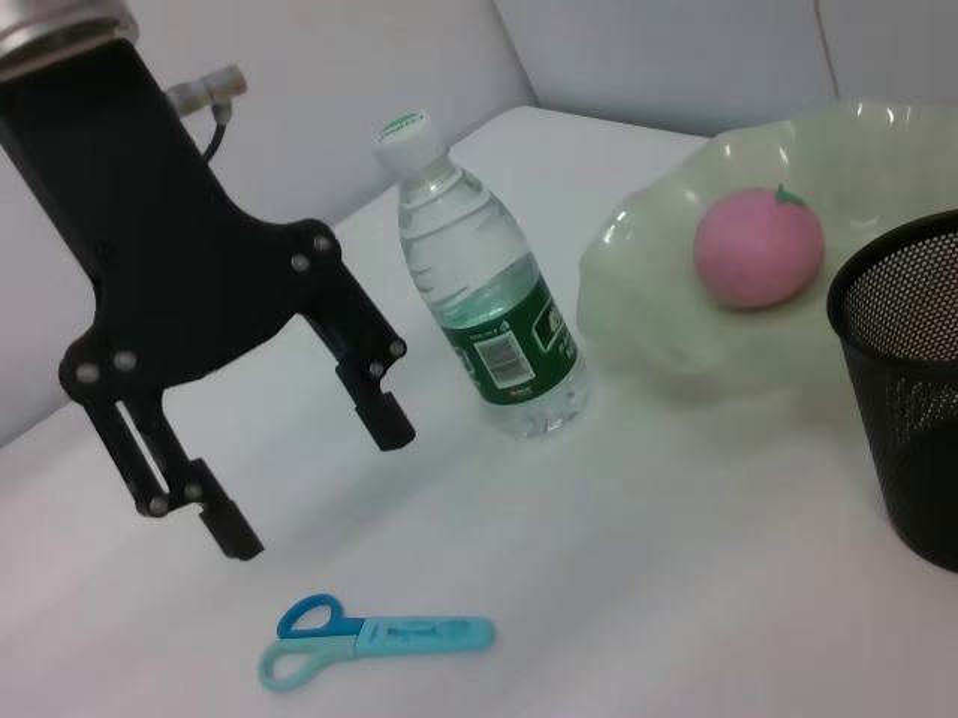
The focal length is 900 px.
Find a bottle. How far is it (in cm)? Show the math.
Position in the image: (470, 262)
Opposite edges: (391, 123), (563, 424)
Size in pixels = √((563 - 391)² + (424 - 123)²) = 347 px
Physical size ≈ 17.9 cm
Depth = focal length · physical size / size in pixels = 900 · 17.9 / 347 = 46.4 cm
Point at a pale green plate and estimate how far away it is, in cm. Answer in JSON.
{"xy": [873, 165], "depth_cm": 49.4}
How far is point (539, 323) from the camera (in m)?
0.452
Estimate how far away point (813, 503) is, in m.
0.378
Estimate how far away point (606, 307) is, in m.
0.474
